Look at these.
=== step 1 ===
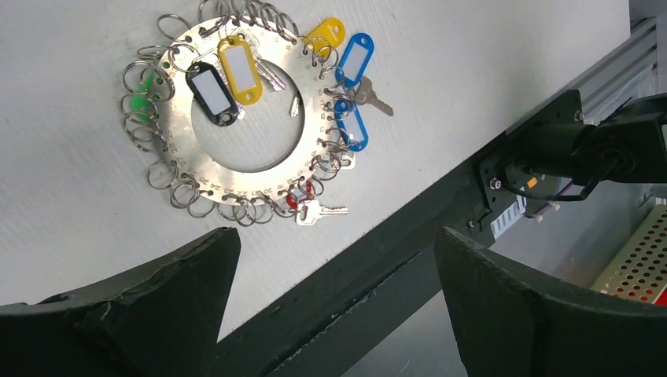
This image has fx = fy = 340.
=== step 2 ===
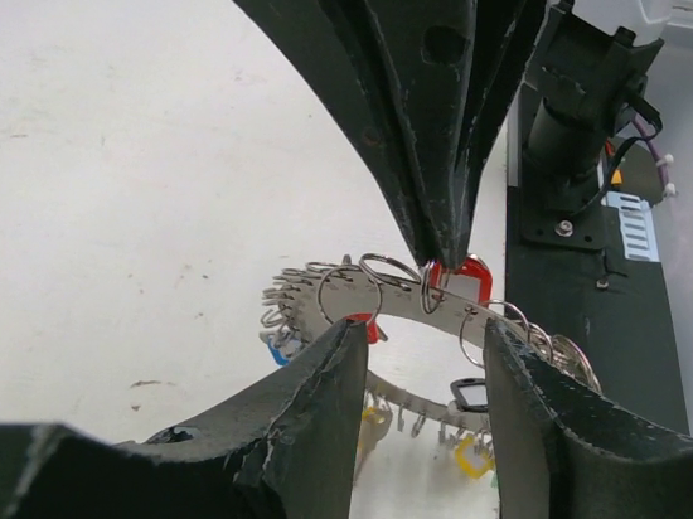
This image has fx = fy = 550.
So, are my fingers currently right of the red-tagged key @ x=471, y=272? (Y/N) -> N
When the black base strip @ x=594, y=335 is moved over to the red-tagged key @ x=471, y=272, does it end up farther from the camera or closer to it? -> closer
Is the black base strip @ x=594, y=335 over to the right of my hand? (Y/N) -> Y
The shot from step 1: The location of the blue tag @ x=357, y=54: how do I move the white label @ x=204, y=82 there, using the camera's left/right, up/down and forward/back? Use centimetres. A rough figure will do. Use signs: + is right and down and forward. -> (11, -4, 5)
